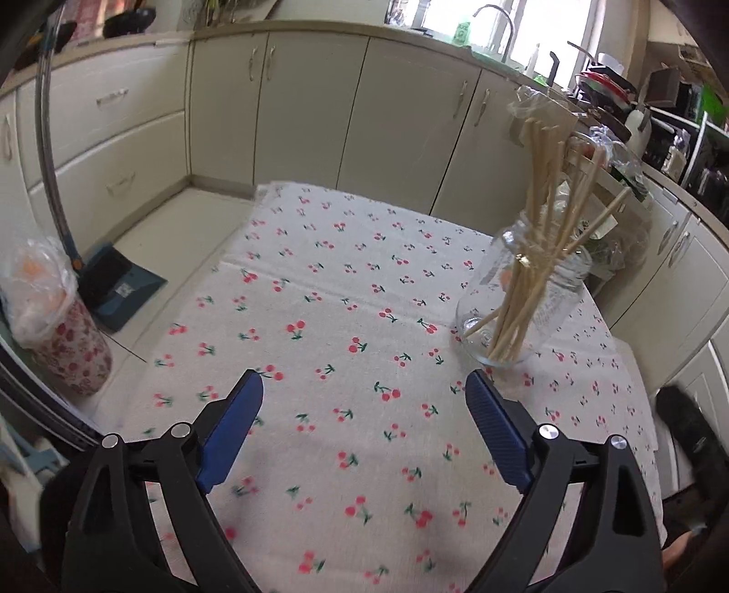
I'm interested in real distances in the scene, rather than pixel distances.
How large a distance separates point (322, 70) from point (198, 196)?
2.566 feet

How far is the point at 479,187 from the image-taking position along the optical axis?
89.4 centimetres

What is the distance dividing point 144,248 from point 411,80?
110.4 cm

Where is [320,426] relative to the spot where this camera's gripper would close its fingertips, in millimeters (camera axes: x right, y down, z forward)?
(-25, 44, 27)

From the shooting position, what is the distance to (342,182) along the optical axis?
101.9 cm

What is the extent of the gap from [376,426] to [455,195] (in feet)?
3.152

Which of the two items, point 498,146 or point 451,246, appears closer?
point 451,246

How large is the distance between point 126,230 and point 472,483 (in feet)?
4.255

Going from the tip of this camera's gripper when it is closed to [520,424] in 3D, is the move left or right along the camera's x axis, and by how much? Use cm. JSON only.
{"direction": "right", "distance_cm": 5.1}

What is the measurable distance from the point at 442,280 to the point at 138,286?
822 millimetres

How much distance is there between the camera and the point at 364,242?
304mm

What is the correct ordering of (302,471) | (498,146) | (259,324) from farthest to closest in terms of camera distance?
(498,146)
(259,324)
(302,471)

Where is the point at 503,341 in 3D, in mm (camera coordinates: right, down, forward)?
(112, 36, 201)

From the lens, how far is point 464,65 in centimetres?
61.9

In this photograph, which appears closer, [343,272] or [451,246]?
[343,272]

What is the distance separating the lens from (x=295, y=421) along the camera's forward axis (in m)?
0.156

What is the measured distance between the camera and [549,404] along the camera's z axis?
200 mm

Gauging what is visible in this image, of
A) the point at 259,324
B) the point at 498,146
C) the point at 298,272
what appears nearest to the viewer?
the point at 259,324

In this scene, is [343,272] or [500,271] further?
[343,272]

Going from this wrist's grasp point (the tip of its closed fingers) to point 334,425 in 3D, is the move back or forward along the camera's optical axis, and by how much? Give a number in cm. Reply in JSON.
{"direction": "forward", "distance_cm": 2.9}

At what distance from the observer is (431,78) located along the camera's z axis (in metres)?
0.681

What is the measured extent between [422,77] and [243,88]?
2.159ft

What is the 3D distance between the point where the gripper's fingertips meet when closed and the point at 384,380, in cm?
6.8

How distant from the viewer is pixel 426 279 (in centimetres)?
28.5

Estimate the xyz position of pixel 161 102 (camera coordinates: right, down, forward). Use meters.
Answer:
(-0.794, -0.763, 0.685)

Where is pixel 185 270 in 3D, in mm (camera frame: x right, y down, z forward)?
(-576, -84, 781)

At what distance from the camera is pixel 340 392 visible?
17.8 cm
